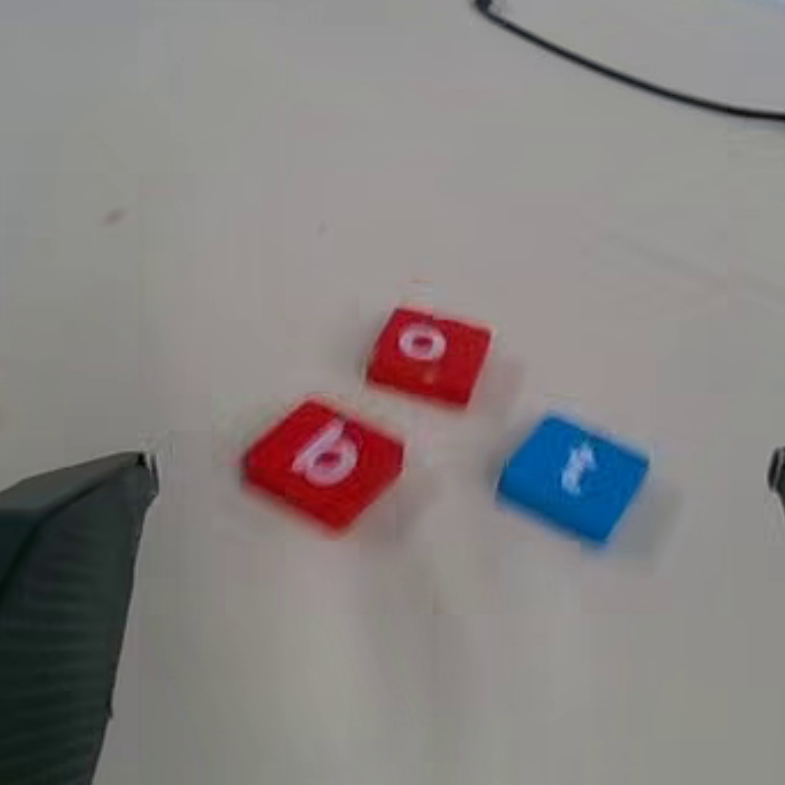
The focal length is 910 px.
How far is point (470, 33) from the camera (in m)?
0.480
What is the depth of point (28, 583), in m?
0.069
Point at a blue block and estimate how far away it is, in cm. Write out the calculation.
Pixel: (567, 475)
Opposite edges: (518, 449), (627, 504)
Apparent span = sqrt((627 - 518)**2 + (504 - 449)**2) = 122 px
Real span ~ 3.3 cm
Depth = focal length * real span / apparent span = 910 * 3.3 / 122 = 24.6 cm
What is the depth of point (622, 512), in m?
0.239
